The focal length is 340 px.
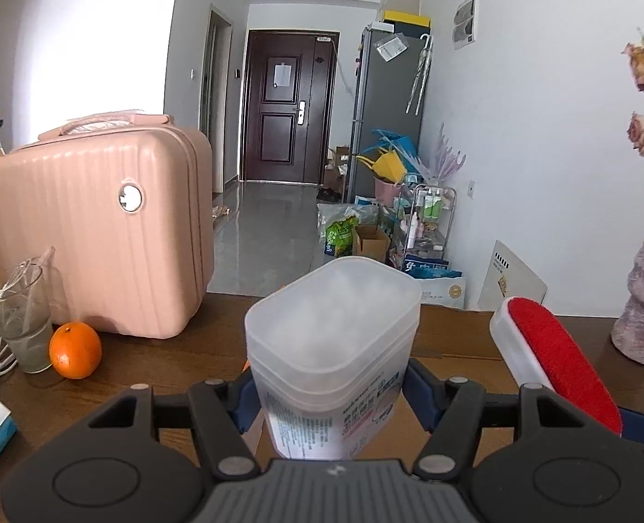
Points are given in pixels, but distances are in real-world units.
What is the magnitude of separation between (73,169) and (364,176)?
8.758ft

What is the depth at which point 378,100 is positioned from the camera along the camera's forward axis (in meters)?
2.551

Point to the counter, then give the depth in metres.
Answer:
(165,365), 0.331 metres

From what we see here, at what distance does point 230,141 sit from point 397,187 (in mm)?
2551

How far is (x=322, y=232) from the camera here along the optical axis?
258.2 centimetres

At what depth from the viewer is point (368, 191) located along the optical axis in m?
2.811

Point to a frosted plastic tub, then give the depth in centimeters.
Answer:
[334, 328], 10.3 centimeters

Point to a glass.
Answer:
(18, 324)

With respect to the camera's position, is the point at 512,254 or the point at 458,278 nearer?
the point at 512,254

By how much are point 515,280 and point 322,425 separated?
1270 mm

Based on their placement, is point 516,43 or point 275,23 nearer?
point 516,43

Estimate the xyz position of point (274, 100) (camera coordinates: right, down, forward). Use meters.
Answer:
(-0.634, -2.096, 4.105)

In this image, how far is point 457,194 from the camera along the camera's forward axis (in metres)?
1.821

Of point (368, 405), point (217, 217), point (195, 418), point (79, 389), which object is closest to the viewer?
point (195, 418)

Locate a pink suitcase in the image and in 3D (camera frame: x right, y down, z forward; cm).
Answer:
(100, 231), at (-22.1, -3.3, 29.2)

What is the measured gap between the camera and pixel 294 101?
162.06 inches

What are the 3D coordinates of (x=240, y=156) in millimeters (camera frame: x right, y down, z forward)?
(-1100, -1418, 4384)

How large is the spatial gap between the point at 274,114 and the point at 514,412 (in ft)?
15.086

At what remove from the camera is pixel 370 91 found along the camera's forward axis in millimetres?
2520

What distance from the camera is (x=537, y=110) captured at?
40.17 inches

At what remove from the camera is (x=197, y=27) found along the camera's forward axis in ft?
7.690
